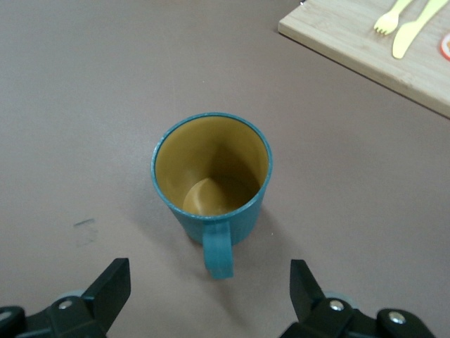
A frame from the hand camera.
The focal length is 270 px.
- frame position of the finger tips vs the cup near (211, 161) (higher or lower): Lower.
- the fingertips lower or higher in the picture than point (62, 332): Higher.
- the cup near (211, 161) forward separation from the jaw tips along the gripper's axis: 9.6 centimetres.
